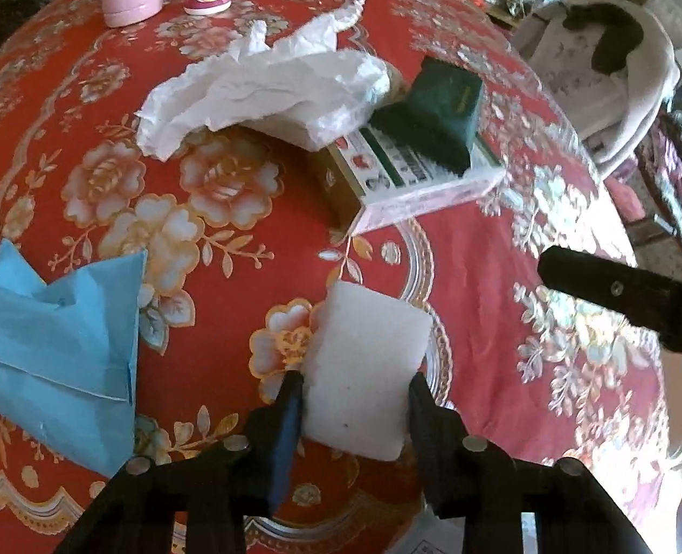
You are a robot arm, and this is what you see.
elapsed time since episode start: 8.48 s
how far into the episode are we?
We're 8.48 s into the episode.

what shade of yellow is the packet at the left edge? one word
Blue

how far apart the white foam block seen at (367,371) and the red floral tablecloth seen at (467,274)
9.2 centimetres.

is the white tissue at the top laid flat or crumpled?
It's crumpled.

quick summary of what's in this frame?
A black gripper holds a white block over a red floral tablecloth, with a blue packet, a small box, a dark green item and some white tissue around it.

